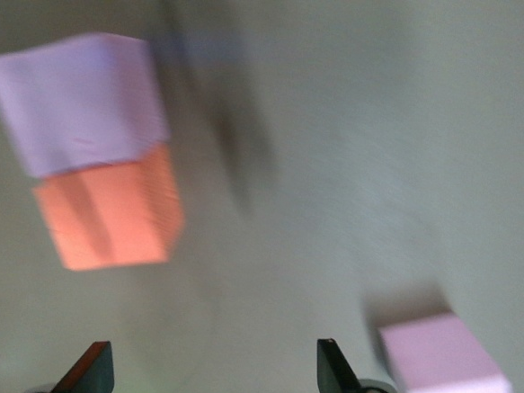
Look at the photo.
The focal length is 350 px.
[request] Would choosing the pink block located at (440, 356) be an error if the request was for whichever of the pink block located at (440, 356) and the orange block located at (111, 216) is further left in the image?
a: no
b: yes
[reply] b
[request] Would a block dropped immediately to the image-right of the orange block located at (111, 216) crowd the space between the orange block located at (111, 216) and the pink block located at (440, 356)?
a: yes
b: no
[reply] a
